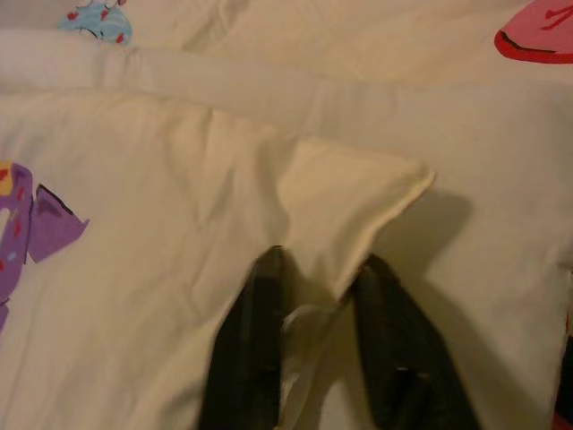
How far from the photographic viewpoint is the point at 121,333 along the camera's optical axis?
0.119 meters

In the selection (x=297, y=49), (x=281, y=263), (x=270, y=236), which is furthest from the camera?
(x=297, y=49)

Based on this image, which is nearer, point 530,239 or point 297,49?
point 530,239

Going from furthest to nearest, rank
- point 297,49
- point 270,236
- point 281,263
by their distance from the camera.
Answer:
1. point 297,49
2. point 270,236
3. point 281,263

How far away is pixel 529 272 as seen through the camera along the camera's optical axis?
10.7 cm

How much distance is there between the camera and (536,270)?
0.107 meters

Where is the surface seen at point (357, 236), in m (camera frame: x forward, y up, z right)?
(0.102, -0.006, 0.018)

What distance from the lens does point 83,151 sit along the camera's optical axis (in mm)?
178

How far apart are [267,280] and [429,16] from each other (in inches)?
8.69

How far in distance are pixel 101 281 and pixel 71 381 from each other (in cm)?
3.3

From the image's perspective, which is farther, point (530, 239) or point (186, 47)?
point (186, 47)

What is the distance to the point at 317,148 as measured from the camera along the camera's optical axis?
135 millimetres

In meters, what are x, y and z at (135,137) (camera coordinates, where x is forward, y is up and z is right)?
(0.161, 0.033, -0.069)

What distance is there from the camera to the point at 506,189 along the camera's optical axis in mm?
117

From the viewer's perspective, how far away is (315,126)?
0.682ft

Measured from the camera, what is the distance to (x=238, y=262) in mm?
119

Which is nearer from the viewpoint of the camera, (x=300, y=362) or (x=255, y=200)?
(x=300, y=362)

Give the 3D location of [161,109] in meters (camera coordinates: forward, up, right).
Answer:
(0.163, 0.046, -0.058)

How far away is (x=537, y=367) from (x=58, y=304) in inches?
6.40

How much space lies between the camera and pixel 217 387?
0.070 m

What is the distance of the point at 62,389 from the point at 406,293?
0.119 m

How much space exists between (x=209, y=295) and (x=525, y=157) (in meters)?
0.111

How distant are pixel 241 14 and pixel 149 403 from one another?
1.014 feet
